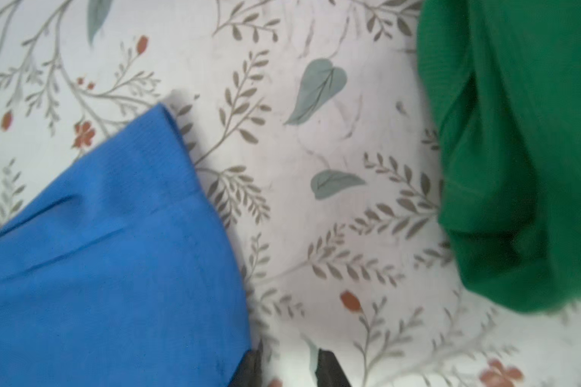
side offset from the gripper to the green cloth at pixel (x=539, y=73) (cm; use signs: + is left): -6.9
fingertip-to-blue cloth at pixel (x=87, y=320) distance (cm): 10.4
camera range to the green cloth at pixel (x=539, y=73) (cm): 6.9
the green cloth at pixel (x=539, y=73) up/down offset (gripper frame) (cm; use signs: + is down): -9.0
